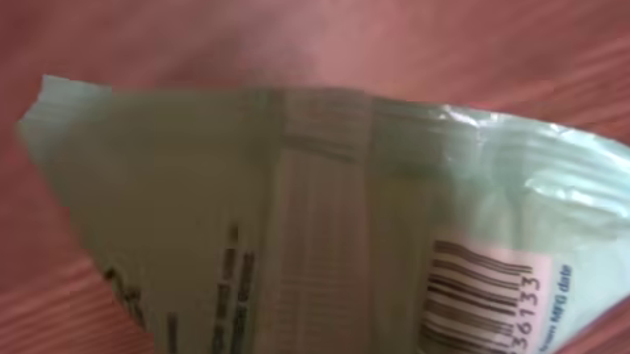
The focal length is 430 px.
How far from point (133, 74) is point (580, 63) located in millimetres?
255

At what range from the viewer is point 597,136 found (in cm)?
25.3

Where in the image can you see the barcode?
(472, 329)

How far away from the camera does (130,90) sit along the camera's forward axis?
23.3cm

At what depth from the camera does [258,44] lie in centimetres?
23.5

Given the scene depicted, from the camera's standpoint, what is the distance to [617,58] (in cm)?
25.2

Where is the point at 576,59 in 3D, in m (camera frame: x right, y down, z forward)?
(0.155, -0.069, 0.250)

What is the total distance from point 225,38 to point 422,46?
0.358 feet

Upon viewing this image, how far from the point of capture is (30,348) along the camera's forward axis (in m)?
0.246

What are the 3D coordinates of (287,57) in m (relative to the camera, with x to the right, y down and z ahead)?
(-0.015, -0.065, 0.237)

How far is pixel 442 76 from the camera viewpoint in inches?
9.64

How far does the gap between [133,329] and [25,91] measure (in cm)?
14.4

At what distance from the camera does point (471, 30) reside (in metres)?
0.243

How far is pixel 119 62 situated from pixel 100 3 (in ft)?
0.101

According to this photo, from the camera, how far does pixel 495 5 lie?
0.242m
